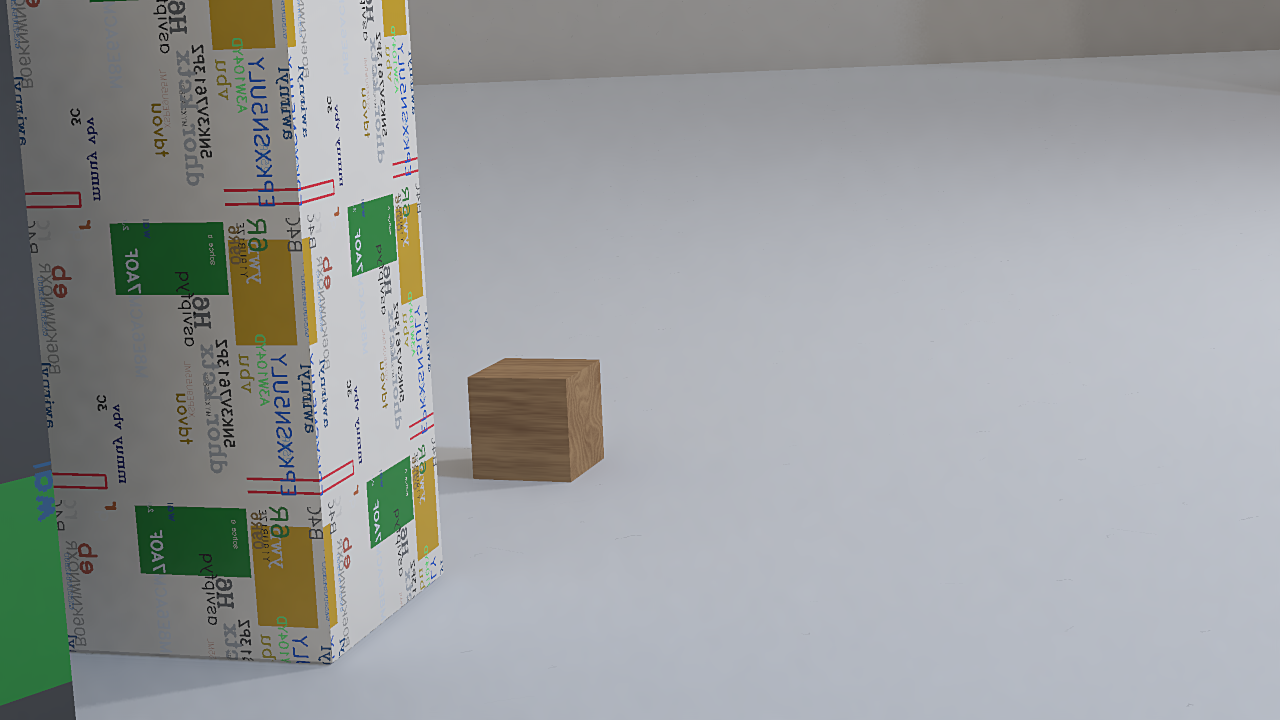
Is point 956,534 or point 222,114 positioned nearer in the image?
point 222,114

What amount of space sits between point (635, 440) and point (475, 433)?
0.064m

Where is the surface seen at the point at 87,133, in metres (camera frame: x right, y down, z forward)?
(-0.116, -0.048, 0.438)

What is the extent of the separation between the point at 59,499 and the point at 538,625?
109 millimetres

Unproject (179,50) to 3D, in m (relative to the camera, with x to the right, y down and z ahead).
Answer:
(-0.095, -0.064, 0.429)

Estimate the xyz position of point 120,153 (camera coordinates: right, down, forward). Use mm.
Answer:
(-109, -43, 437)

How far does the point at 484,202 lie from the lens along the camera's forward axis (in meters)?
1.360

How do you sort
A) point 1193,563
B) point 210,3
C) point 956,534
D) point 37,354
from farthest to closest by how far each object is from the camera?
point 956,534 → point 1193,563 → point 210,3 → point 37,354

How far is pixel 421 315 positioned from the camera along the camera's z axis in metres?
0.495

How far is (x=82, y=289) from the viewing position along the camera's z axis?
445 millimetres

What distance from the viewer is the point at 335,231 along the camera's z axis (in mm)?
446

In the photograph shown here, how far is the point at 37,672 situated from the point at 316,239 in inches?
4.12

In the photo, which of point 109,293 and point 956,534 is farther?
point 956,534

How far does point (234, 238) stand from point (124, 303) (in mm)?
30

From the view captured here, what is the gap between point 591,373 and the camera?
2.017 feet

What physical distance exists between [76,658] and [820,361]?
36.6 centimetres

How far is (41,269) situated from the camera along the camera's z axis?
0.447 meters

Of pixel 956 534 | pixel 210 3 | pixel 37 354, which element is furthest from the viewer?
pixel 956 534

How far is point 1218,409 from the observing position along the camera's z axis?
0.657 metres

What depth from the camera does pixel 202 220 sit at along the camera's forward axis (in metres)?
0.435

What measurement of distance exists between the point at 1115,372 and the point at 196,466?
1.243ft

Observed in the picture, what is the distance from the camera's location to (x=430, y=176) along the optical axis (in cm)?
155.8

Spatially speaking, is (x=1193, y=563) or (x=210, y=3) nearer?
(x=210, y=3)
